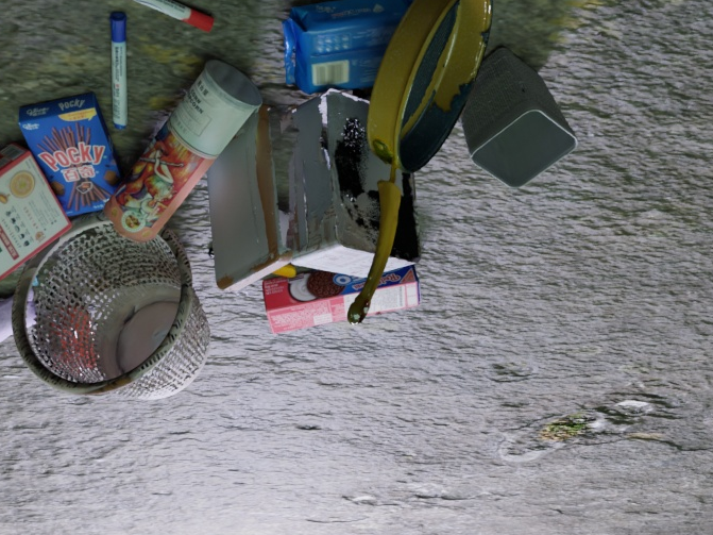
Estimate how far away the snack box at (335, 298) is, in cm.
131.3
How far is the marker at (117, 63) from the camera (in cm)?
101.6
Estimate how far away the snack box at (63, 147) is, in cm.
109.2
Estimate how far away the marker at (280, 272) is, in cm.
127.5
